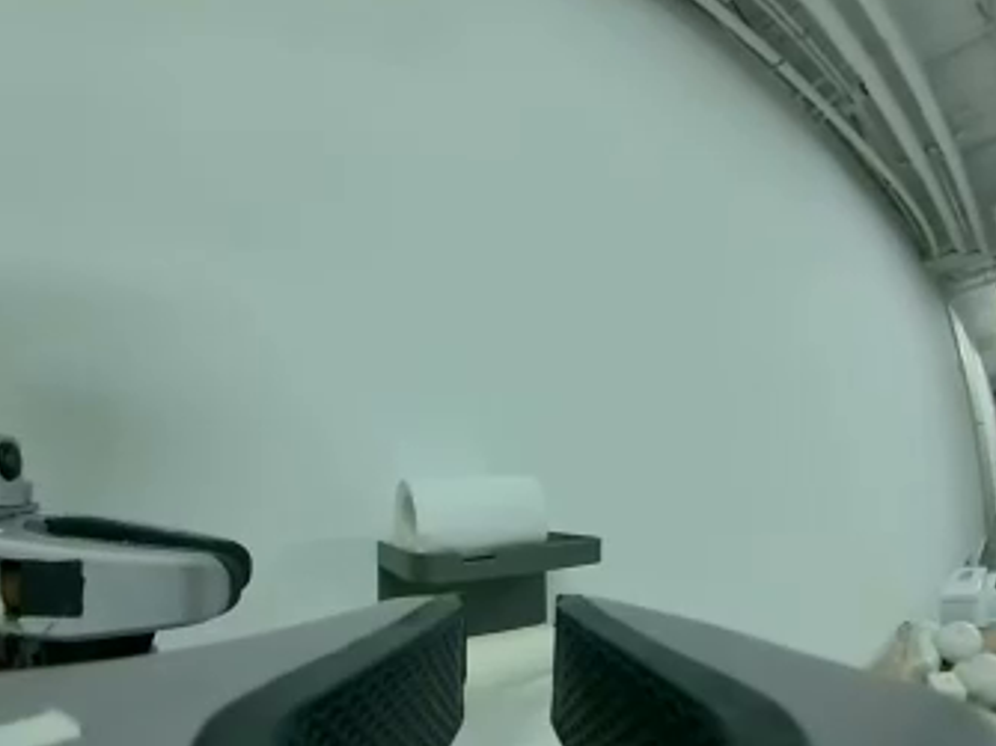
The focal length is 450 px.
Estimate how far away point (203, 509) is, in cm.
27.2
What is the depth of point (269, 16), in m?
0.357
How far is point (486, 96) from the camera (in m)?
0.486
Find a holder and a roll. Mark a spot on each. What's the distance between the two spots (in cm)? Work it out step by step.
Holder: pixel (492, 575), depth ≈ 30.0 cm
Roll: pixel (474, 512), depth ≈ 31.7 cm
Offset in the image plane ≈ 4.3 cm
Depth offset = 31.7 − 30.0 = 1.7 cm
Total distance = √(offset in the image plane² + depth offset²) = √(4.3² + 1.7²) = 4.6 cm
